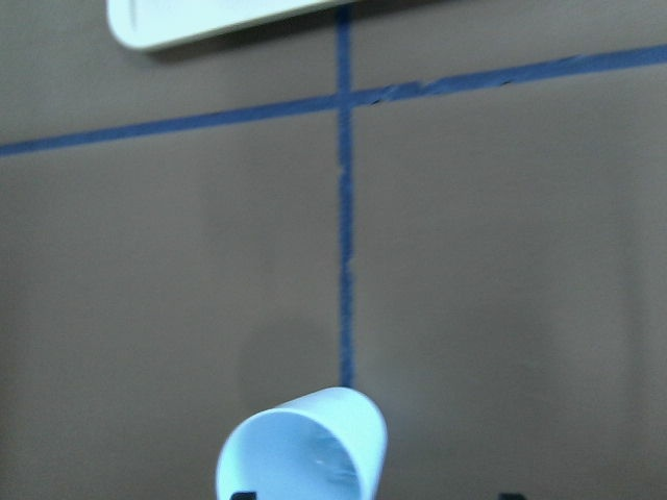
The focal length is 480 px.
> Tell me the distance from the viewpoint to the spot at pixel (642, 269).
Somewhere near 25.4 centimeters.
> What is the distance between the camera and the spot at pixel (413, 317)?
Depth: 29.1 centimeters.
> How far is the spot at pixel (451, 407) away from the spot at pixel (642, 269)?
About 12.8 centimeters, straight-line.
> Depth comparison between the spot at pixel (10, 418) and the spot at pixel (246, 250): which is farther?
The spot at pixel (10, 418) lies farther out.
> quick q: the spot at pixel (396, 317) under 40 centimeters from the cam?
Yes
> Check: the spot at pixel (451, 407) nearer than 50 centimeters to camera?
Yes
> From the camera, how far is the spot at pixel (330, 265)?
30.8 centimeters, roughly.
